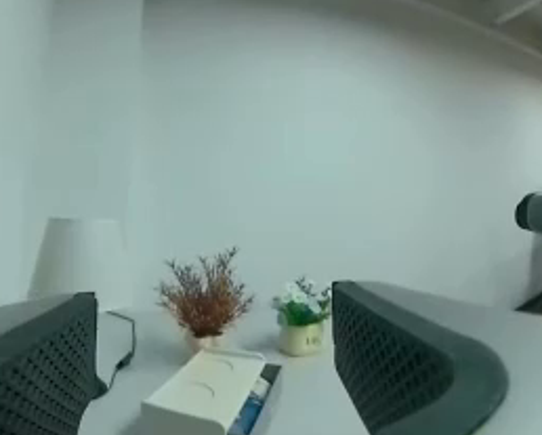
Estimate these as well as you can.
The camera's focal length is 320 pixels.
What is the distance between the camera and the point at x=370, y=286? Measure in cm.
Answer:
approx. 10 centimetres
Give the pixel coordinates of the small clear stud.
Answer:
The camera can't see the small clear stud from here.
